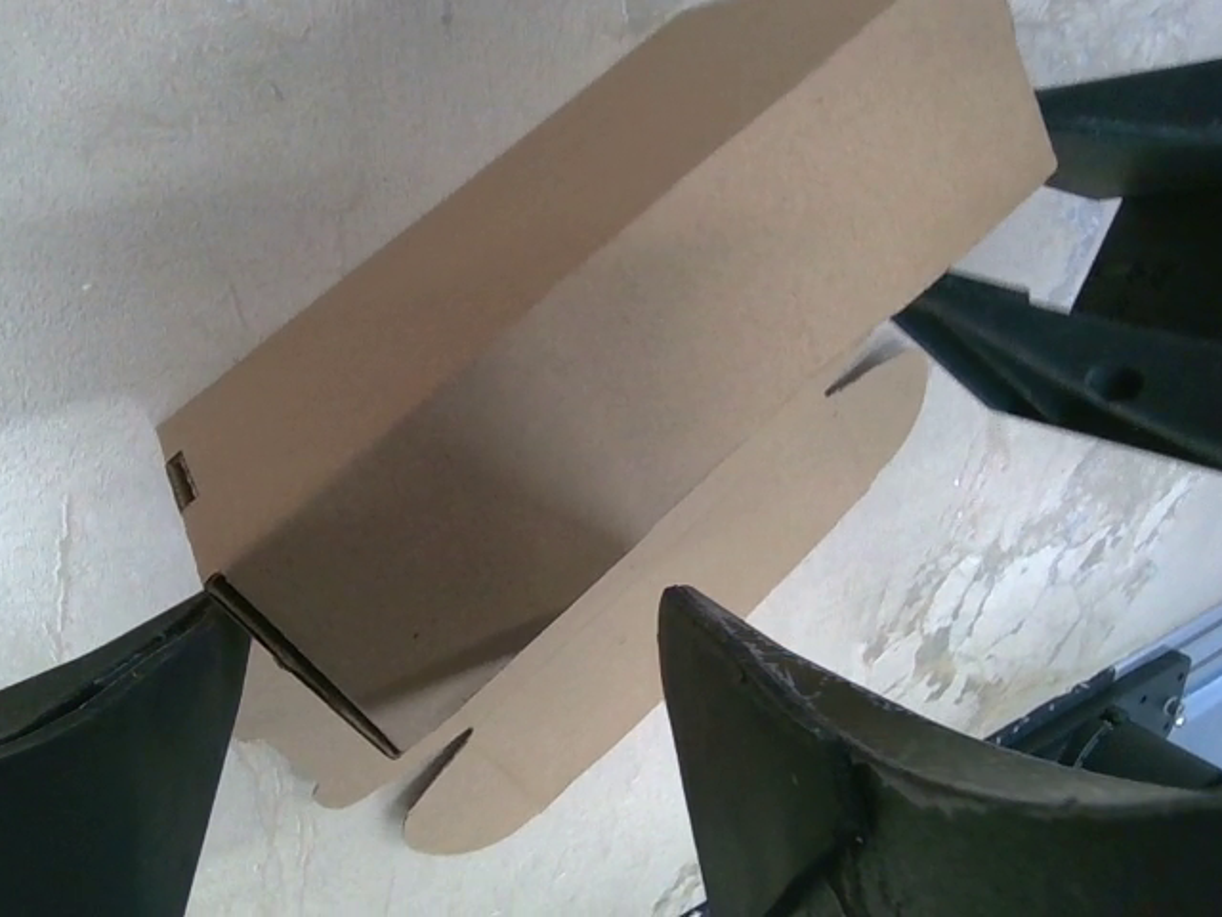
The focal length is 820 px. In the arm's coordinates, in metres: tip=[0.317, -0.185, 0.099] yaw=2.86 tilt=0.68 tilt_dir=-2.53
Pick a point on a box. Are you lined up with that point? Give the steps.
Box: pixel (529, 438)
Going straight down, the gripper lands at: (450, 605)
Offset right in the image: about 0.013 m
Offset up in the image: about 0.032 m
Image right, in the arm's axes = (cos(yaw), sin(yaw)) = (cos(2.86), sin(2.86)) = (-0.961, 0.278)
Image up, in the arm's axes = (-sin(yaw), cos(yaw)) = (-0.278, -0.961)
Move = offset right * image right + offset up * image up = 0.013 * (-0.961, 0.278) + 0.032 * (-0.278, -0.961) = (-0.021, -0.027) m
Goal = tip + move = (0.317, -0.185) + (-0.021, -0.027) = (0.296, -0.212) m
Distance to move = sqrt((-0.021)^2 + (-0.027)^2) = 0.034 m
Lined up (within 0.02 m)? 0.034 >= 0.02, so no
